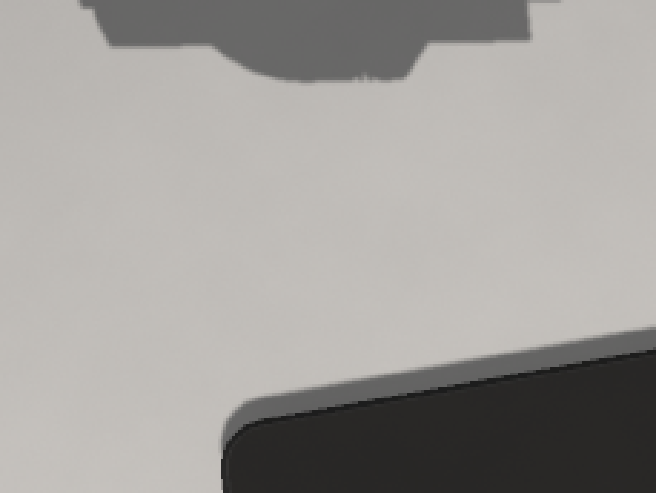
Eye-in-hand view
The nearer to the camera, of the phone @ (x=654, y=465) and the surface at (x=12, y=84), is the phone @ (x=654, y=465).
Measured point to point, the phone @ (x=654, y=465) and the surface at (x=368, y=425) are 61 millimetres apart.
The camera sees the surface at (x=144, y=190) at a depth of 281 millimetres.
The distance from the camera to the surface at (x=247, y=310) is 271 millimetres.
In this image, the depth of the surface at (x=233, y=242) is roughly 276 millimetres.
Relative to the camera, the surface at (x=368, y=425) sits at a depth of 254 millimetres.
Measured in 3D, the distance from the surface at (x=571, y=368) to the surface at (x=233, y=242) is 83 millimetres.
